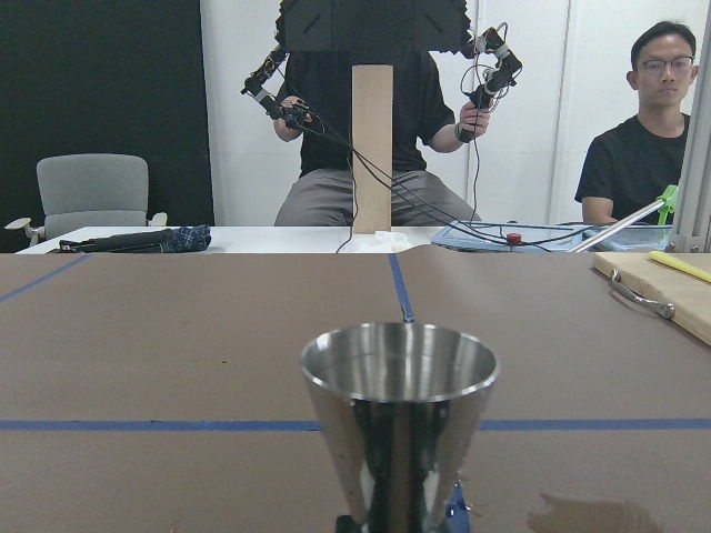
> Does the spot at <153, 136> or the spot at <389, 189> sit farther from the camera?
My answer is the spot at <153, 136>.
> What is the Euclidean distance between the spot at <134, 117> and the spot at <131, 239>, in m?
Just about 1.50 m.
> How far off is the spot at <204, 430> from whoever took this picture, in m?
Roughly 0.30 m from the viewpoint.
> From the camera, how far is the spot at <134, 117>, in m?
Roughly 2.27 m from the viewpoint.
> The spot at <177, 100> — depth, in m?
I'd estimate 2.28 m.
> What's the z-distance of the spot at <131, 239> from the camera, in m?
About 1.00 m.
